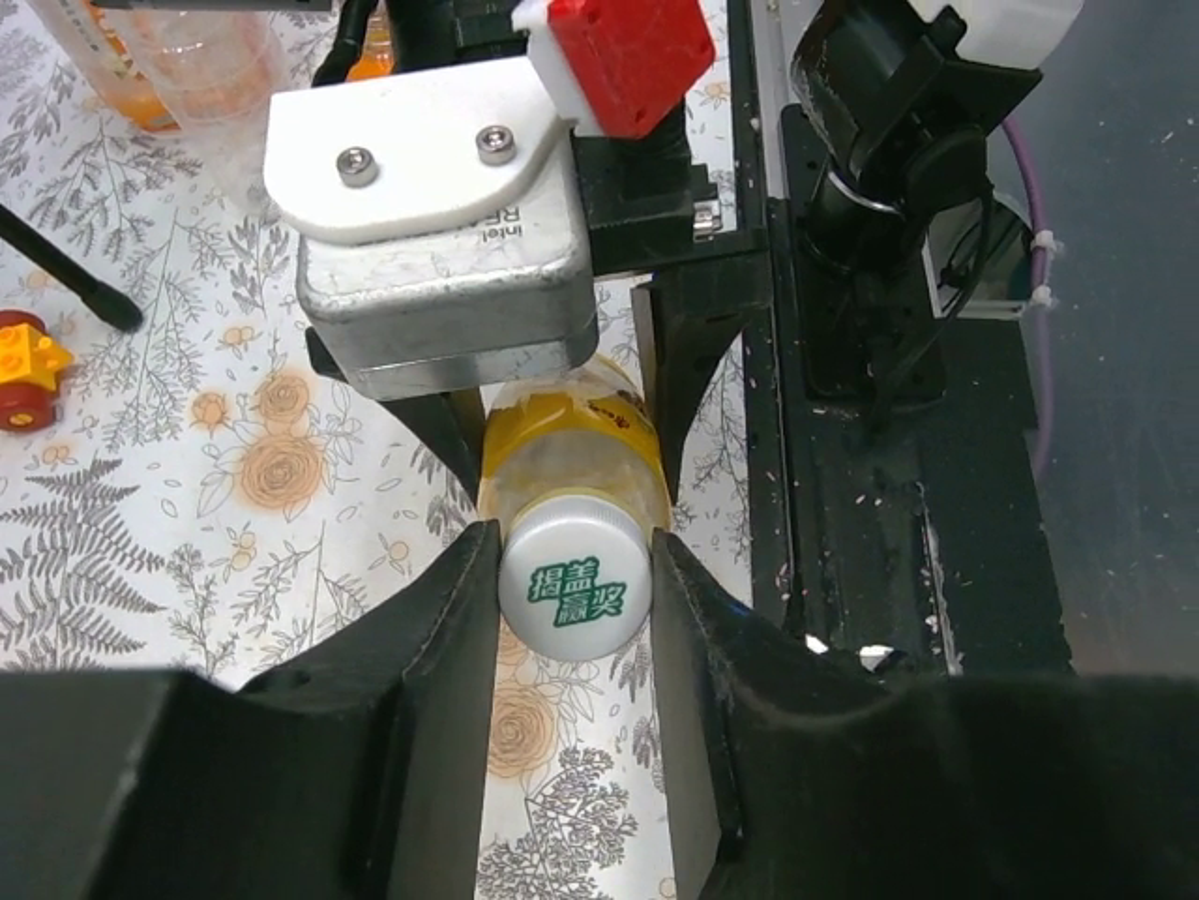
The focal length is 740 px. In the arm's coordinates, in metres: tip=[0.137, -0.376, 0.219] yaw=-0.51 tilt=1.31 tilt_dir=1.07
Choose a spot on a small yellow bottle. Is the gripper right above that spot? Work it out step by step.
Small yellow bottle: at (576, 495)
Where the gripper would land: (578, 545)
Error right in the image ≈ -0.001 m
Error up in the image ≈ 0.005 m
Image right, in the arm's axes = (cos(yaw), sin(yaw)) = (cos(-0.51), sin(-0.51)) = (0.873, -0.488)
Image up, in the arm's axes = (-sin(yaw), cos(yaw)) = (0.488, 0.873)
Move = error right * image right + error up * image up = -0.001 * (0.873, -0.488) + 0.005 * (0.488, 0.873) = (0.002, 0.005) m
Target = tip + move = (0.137, -0.376) + (0.002, 0.005) = (0.139, -0.371) m
Distance to move = sqrt(0.002^2 + 0.005^2) = 0.005 m
Lined up (within 0.02 m)? 0.005 < 0.02, so yes
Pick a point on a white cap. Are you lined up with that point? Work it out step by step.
White cap: at (576, 582)
Where the gripper would land: (578, 545)
Error right in the image ≈ 0.000 m
Error up in the image ≈ -0.010 m
Image right, in the arm's axes = (cos(yaw), sin(yaw)) = (cos(-0.51), sin(-0.51)) = (0.873, -0.488)
Image up, in the arm's axes = (-sin(yaw), cos(yaw)) = (0.488, 0.873)
Move = error right * image right + error up * image up = 0.000 * (0.873, -0.488) + (-0.010) * (0.488, 0.873) = (-0.005, -0.009) m
Target = tip + move = (0.137, -0.376) + (-0.005, -0.009) = (0.132, -0.385) m
Distance to move = sqrt((-0.005)^2 + (-0.009)^2) = 0.010 m
Lined up (within 0.02 m)? 0.010 < 0.02, so yes
